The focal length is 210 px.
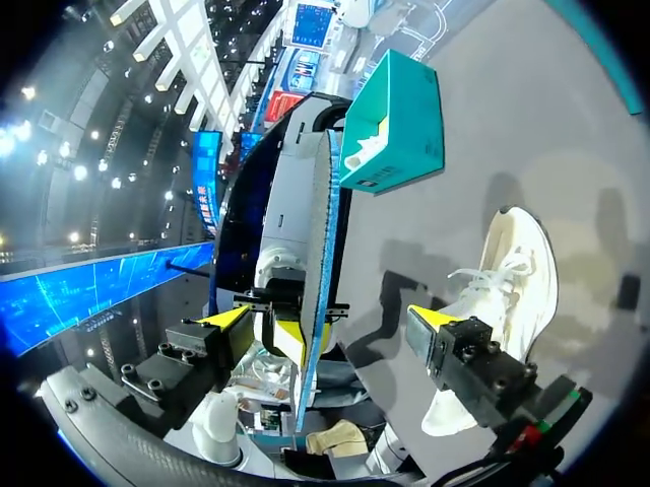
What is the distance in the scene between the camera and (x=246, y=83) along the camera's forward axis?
19.459ft

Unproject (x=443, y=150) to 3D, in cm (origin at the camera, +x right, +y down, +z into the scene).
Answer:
(24.1, -17.6, 38.7)

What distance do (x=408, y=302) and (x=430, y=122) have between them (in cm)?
40.0

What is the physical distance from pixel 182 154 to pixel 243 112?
251.0cm

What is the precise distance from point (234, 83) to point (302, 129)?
599.9cm

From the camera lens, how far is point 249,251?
8.665ft

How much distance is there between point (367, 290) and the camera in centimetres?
67.3

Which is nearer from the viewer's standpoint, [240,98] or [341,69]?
[341,69]

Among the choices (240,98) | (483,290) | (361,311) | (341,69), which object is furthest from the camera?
(240,98)

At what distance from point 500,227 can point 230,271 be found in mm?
2848

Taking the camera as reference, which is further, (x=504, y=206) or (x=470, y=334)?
(x=504, y=206)

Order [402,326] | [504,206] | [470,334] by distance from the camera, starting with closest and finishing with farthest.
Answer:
1. [470,334]
2. [504,206]
3. [402,326]

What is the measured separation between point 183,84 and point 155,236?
451.4cm

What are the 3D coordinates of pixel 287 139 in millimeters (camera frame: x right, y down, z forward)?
(-535, -1210, 2552)

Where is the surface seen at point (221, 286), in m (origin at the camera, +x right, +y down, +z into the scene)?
(-1.415, 0.699, 2.524)

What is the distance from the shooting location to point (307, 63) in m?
5.60

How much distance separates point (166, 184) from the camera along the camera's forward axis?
4769 mm

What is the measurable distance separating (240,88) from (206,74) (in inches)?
58.55

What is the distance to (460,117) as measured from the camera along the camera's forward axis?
328mm

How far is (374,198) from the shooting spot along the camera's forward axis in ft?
2.41

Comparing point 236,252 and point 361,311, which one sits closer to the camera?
point 361,311

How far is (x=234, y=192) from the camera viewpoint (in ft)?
8.22

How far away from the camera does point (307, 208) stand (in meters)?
2.62
